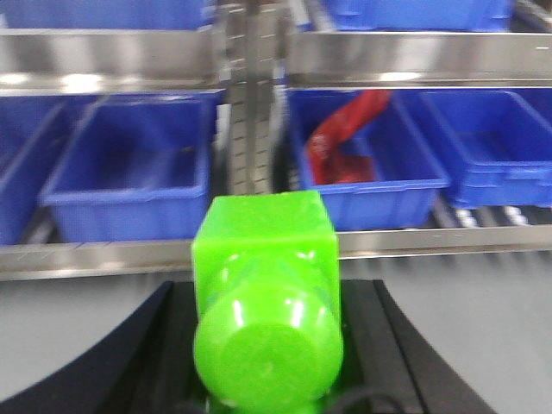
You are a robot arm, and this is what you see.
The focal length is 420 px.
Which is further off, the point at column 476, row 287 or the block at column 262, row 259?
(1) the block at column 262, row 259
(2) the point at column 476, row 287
2

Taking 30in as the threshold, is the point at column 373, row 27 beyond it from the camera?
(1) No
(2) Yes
2

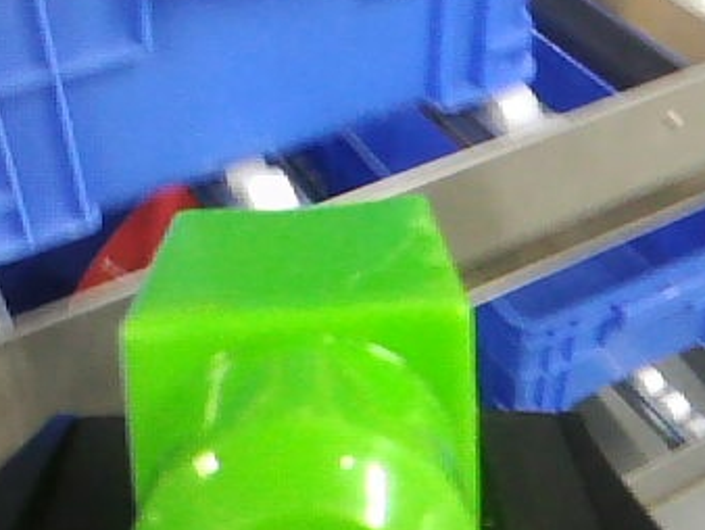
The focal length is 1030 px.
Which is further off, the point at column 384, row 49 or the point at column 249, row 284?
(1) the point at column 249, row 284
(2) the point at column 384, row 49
2

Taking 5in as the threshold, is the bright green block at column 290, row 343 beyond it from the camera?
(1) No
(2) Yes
1

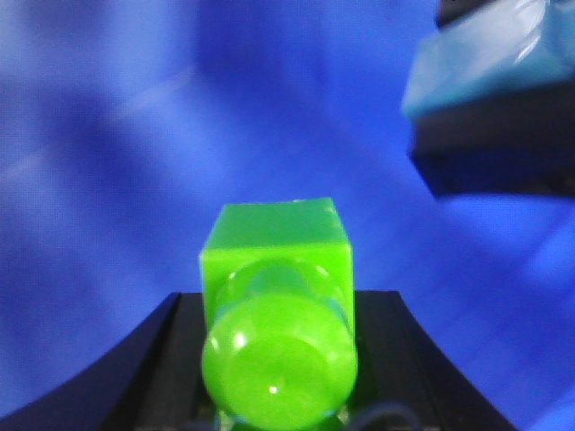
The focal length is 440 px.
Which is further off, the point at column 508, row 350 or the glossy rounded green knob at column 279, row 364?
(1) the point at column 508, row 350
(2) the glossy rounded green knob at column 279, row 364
1

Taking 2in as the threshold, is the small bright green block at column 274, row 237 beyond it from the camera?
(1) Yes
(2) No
1

